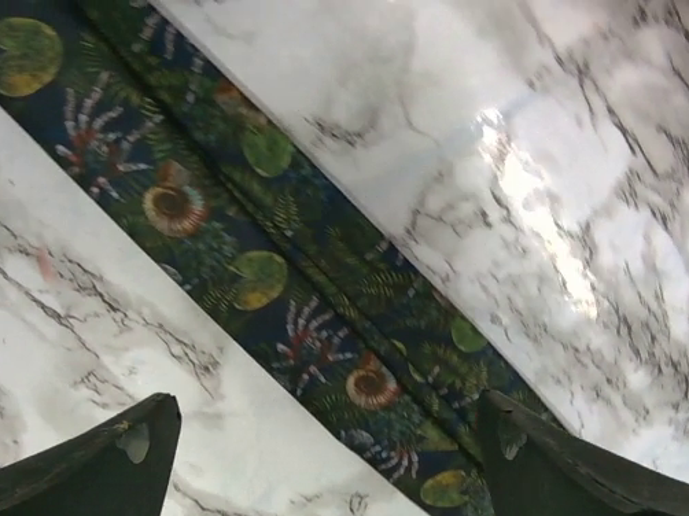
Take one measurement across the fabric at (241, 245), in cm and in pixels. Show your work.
Actual size ≈ 5.9 cm
Edges: (192, 295), (317, 169)
Size in the image = √((317 - 192)² + (295 - 169)²) = 177 px
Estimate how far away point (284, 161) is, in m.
0.166
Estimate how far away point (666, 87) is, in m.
0.156
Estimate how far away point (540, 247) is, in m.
0.180
